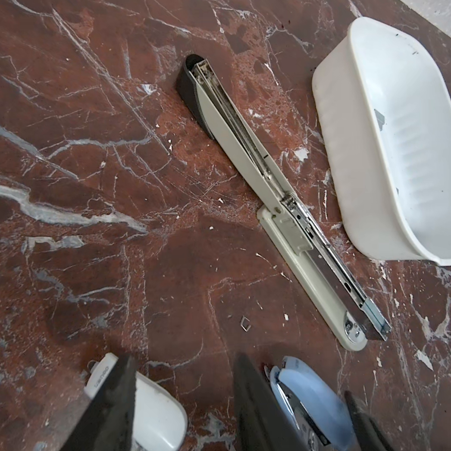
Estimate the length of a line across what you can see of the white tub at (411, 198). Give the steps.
Real span ≈ 23.7 cm
Edge pixels: (367, 18), (425, 259)
Span in pixels = sqrt((425 - 367)^2 + (259 - 18)^2) = 248 px
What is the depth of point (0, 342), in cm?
16.6
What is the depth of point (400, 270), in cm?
33.0
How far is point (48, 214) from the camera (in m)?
0.193
